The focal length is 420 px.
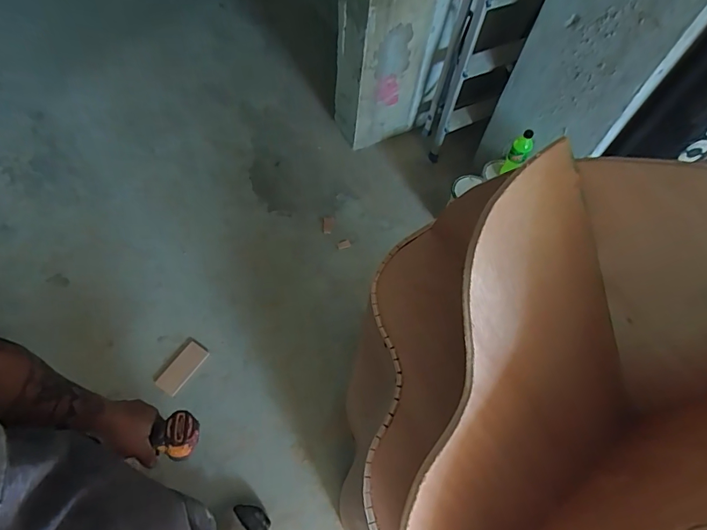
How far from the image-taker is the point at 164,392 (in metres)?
1.33

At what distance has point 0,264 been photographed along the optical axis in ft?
5.00

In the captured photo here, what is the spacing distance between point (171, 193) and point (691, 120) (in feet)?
5.88

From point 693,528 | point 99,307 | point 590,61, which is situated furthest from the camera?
point 99,307

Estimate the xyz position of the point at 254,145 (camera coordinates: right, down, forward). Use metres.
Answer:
(-0.437, -0.516, 1.828)

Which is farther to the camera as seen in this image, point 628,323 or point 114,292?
point 114,292

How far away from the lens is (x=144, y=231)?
168.6cm

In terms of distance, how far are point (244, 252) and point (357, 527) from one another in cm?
106.3

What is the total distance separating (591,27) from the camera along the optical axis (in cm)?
126.7

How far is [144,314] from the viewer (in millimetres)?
1476

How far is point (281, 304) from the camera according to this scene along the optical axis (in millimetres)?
1552

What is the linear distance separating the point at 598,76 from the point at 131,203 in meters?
1.74

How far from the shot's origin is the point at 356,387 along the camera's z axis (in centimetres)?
136.7

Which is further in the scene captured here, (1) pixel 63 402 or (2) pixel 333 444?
(2) pixel 333 444

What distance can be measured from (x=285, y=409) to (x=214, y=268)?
0.65 metres

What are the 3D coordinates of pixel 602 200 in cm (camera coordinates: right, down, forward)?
(26.4, -6.8, 46.7)

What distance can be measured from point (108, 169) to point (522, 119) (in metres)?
1.69

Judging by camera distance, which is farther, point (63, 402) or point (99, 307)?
point (99, 307)

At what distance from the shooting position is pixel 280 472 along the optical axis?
1.26 metres

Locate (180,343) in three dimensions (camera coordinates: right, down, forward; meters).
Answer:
(-0.598, 0.270, 1.432)

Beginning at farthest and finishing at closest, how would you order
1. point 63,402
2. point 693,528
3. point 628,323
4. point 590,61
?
point 590,61 > point 628,323 > point 63,402 > point 693,528

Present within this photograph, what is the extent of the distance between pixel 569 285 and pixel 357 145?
1.58m

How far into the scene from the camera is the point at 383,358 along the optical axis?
1.39 meters
